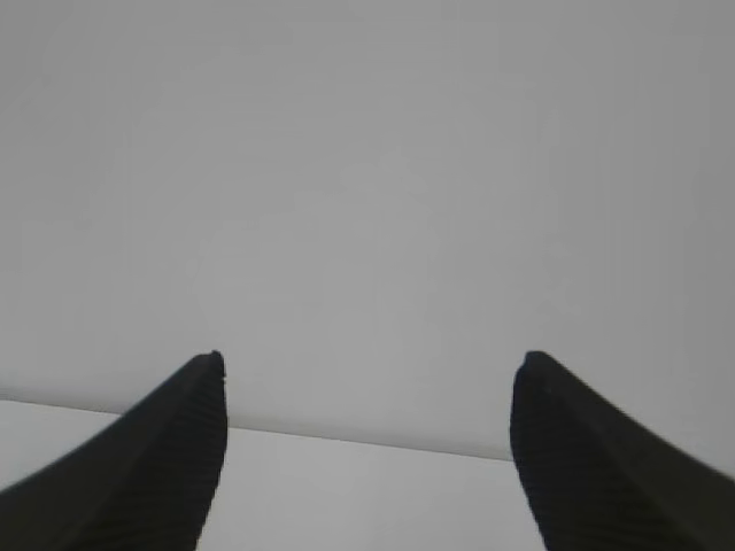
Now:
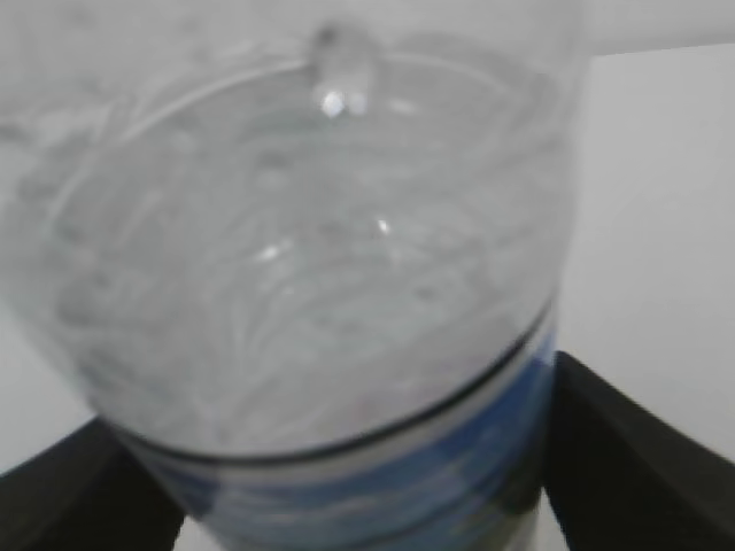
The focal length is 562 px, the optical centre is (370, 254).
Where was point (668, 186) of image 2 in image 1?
out of view
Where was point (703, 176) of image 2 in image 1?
out of view
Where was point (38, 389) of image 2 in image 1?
out of view
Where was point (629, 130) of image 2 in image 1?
out of view
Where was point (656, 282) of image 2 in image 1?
out of view
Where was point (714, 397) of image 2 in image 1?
out of view
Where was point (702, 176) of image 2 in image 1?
out of view
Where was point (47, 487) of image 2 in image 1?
on the gripper
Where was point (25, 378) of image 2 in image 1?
out of view
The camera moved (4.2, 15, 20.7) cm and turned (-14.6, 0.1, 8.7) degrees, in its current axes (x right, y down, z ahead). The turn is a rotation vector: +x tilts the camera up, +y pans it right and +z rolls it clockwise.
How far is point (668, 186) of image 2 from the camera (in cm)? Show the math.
Match in image 1: out of view, so can't triangulate
Estimated depth ~ 24.4 cm
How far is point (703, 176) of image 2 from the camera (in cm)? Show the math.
Match in image 1: out of view, so can't triangulate
Estimated depth ~ 24.5 cm
